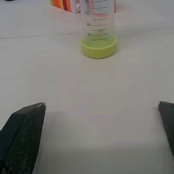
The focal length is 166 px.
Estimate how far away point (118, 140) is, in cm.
9.7
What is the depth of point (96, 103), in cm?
11.9
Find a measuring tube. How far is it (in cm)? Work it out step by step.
Pixel: (98, 21)
Edges: (82, 25), (113, 24)
Size in the image = √((113 - 82)² + (25 - 24)²) = 31 px
Actual size ≈ 3.0 cm
Distance from the camera = focal length · actual size / size in the image = 166 · 3.0 / 31 = 16.1 cm
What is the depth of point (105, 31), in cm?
15.9
